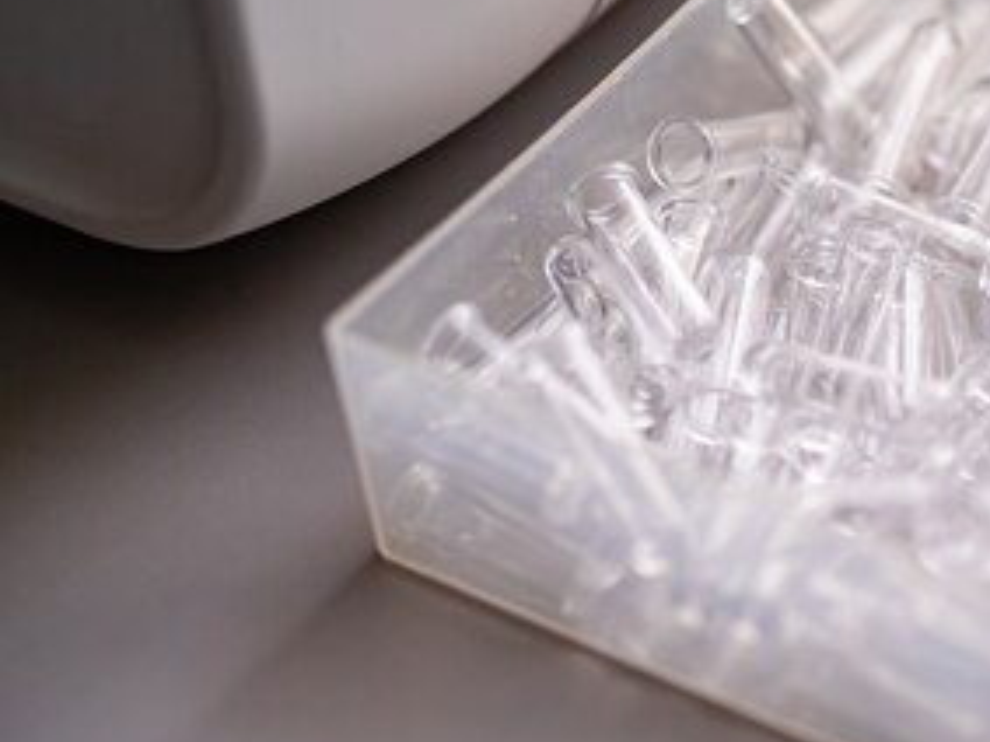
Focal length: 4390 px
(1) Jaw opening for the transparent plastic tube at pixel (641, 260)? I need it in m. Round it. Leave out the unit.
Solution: 0.01
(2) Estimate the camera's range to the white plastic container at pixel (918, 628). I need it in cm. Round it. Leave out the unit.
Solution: 54
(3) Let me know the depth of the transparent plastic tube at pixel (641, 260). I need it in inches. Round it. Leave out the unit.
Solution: 24
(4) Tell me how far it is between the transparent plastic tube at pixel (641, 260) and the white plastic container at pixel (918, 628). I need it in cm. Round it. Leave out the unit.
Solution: 8
